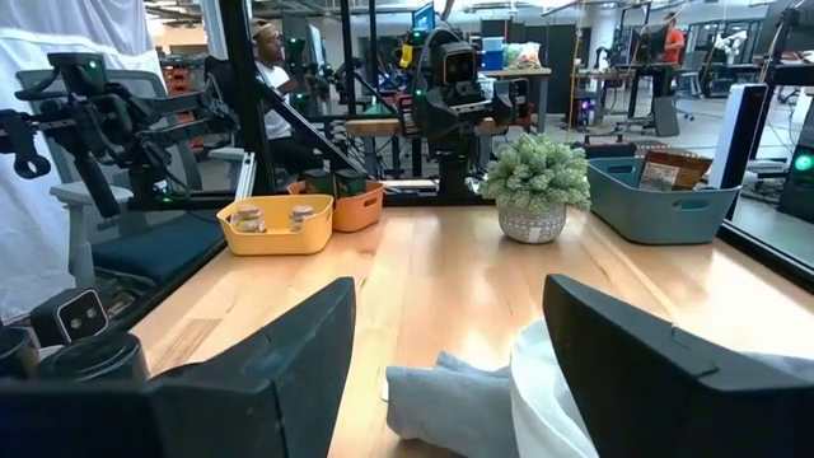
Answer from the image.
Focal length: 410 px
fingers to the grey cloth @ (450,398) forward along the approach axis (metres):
0.08
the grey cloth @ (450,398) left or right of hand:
right
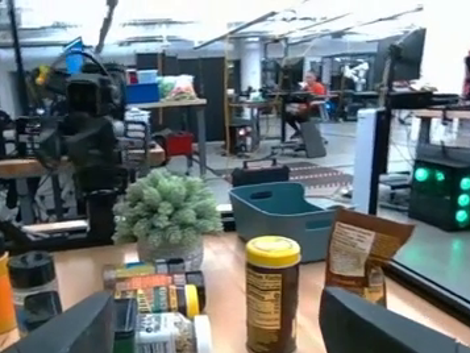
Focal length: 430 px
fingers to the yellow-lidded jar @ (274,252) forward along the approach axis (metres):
0.26
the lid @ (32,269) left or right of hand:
left
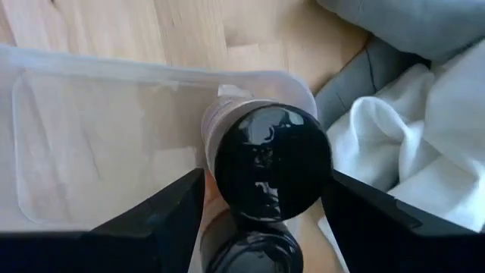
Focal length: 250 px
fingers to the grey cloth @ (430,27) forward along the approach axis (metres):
0.06
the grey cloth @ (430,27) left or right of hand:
right
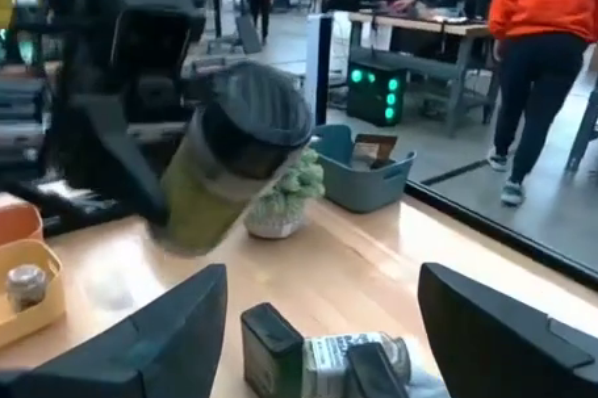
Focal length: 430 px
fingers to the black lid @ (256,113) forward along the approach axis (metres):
0.08
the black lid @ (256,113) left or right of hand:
left
